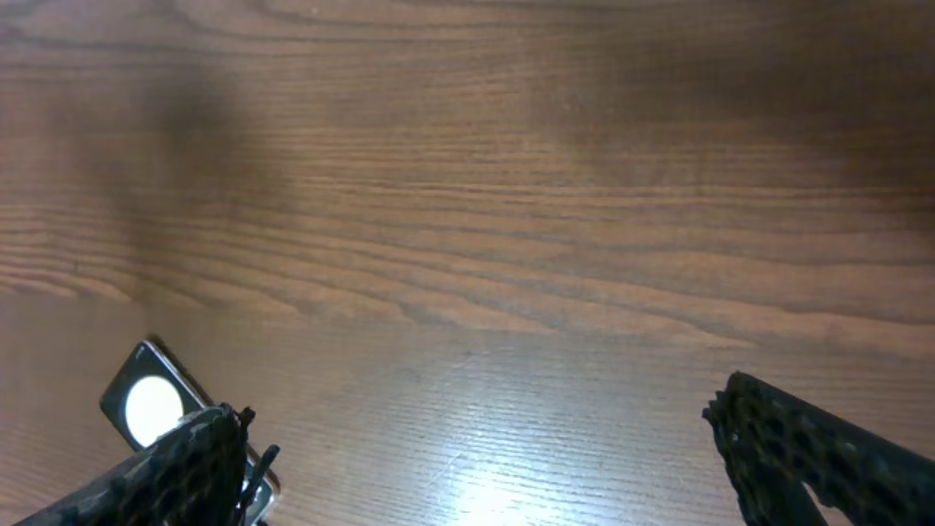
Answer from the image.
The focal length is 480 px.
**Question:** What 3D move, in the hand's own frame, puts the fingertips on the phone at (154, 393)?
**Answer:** Left 23.9 centimeters, down 17.2 centimeters and forward 21.3 centimeters.

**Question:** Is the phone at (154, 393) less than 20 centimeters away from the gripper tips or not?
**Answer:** Nope.

